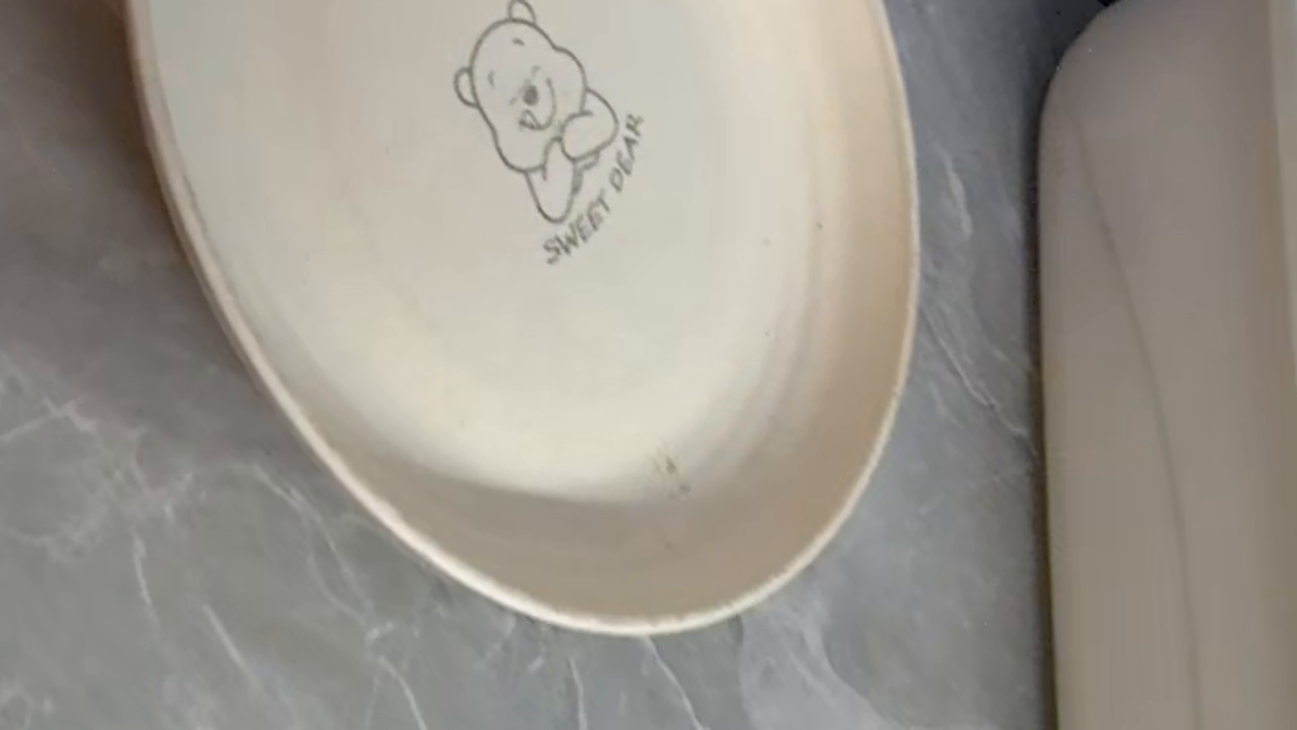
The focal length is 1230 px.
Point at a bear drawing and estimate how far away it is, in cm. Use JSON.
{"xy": [554, 121], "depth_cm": 26.2}
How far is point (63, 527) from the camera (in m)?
0.189
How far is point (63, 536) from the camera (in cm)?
18.8
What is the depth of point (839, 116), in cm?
30.6
